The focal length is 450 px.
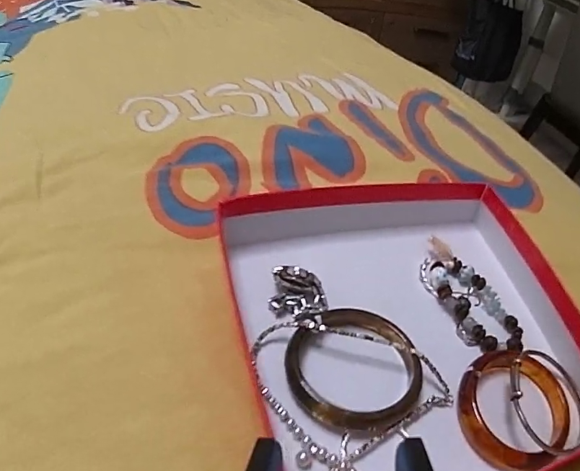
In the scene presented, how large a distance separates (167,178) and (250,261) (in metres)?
0.112

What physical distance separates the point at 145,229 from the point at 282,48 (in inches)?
16.89

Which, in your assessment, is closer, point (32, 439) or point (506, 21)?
point (32, 439)

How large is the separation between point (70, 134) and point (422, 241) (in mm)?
338

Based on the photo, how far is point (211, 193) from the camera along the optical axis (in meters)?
0.330

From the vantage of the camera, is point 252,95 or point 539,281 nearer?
point 539,281

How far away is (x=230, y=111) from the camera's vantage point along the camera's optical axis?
42.9 cm

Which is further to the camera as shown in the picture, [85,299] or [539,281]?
[539,281]

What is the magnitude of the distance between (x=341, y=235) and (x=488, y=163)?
0.208m

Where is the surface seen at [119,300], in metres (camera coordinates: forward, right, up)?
(0.250, -0.102, -0.035)

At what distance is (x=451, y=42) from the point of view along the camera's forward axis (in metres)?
1.696

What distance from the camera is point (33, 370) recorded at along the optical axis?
0.211 metres

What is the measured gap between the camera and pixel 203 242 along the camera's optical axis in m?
0.291

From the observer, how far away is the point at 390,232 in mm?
315

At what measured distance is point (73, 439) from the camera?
0.608 ft

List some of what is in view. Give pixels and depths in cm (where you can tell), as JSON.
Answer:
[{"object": "shallow red box", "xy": [345, 194], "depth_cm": 29.5}, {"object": "amber bangle", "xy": [470, 425]}, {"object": "beaded bracelet", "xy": [480, 310]}, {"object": "dark brown bangle", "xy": [353, 421]}, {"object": "thin silver bangle", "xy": [578, 418]}]

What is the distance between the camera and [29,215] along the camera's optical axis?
0.302 metres

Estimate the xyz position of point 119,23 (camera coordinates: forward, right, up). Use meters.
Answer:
(0.714, -0.316, 0.406)
